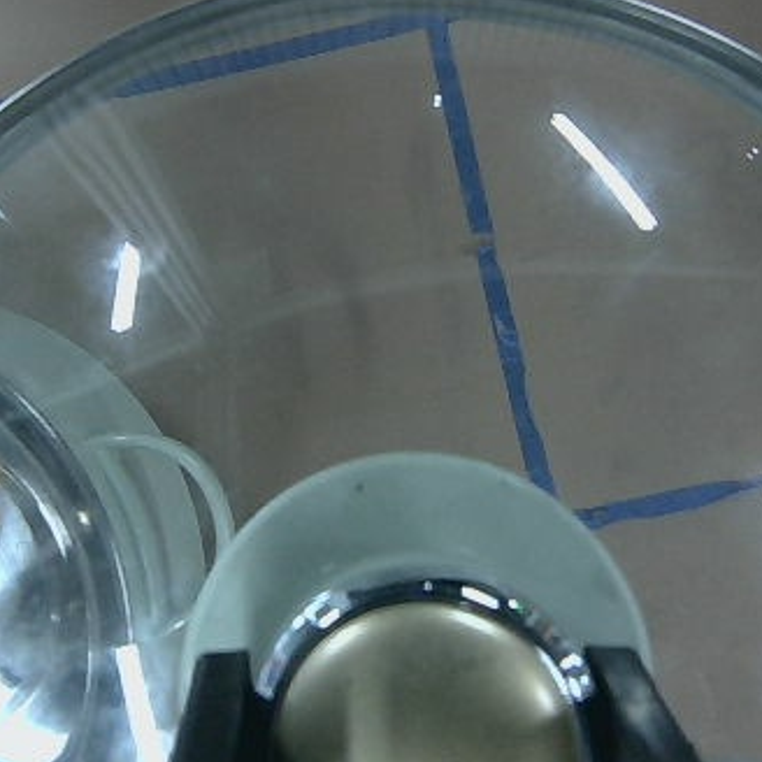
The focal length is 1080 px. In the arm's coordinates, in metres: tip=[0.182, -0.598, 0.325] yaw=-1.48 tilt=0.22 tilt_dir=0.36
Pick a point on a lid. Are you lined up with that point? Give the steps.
Lid: pixel (507, 221)
Where the gripper would land: (414, 709)
Error right in the picture ≈ 0.046 m
Error up in the picture ≈ 0.129 m
Picture right, in the arm's axes = (cos(yaw), sin(yaw)) = (cos(-1.48), sin(-1.48)) = (0.091, -0.996)
Picture up, in the arm's axes = (-sin(yaw), cos(yaw)) = (0.996, 0.091)
Move = error right · picture right + error up · picture up = 0.046 · (0.091, -0.996) + 0.129 · (0.996, 0.091) = (0.133, -0.034) m
New position = tip + move = (0.182, -0.598) + (0.133, -0.034) = (0.315, -0.632) m
Length of the move = √(0.133² + (-0.034)²) = 0.137 m
Lined up (within 0.02 m)? 0.137 ≥ 0.02, so no
